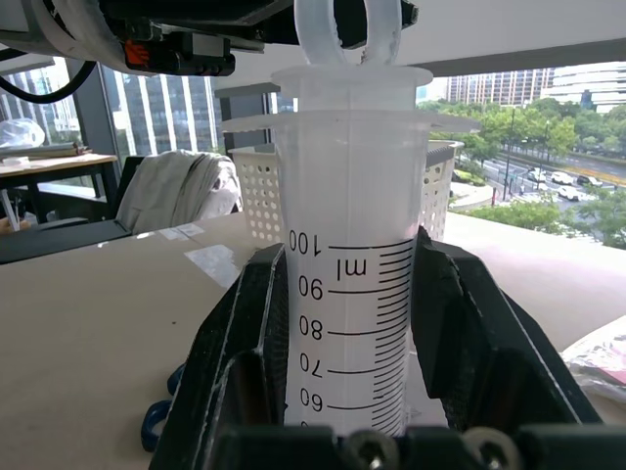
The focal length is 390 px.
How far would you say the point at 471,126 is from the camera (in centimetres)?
8.6

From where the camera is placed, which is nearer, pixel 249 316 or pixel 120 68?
pixel 249 316

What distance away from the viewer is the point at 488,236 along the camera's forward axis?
51.3 cm

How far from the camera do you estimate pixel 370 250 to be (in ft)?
0.279

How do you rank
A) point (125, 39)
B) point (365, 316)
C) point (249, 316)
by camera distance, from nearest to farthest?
point (249, 316)
point (365, 316)
point (125, 39)

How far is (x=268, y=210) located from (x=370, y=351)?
1.216 ft

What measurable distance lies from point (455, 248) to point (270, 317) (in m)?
0.044

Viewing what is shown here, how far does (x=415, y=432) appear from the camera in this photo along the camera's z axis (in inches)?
2.11

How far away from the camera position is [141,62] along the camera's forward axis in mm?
174

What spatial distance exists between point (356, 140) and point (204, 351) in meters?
0.050

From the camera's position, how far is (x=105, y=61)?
0.588ft

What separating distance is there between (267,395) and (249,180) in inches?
15.76

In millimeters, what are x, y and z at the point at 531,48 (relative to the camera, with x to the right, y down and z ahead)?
(253, -208, 429)

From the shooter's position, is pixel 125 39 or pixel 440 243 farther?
pixel 125 39

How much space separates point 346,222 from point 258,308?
2.7 centimetres

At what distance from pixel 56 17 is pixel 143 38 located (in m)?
0.049

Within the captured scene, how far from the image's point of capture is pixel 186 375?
0.061 meters

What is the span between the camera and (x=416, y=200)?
0.292ft

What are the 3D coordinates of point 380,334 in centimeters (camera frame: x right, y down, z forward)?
(1.8, 2.4, 9.1)

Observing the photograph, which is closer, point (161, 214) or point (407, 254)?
point (407, 254)

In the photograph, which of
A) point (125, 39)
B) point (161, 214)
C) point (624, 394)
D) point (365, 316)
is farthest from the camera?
point (161, 214)

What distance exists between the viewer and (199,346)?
0.064m

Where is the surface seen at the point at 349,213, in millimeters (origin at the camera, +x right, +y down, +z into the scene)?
(9, -4, 83)
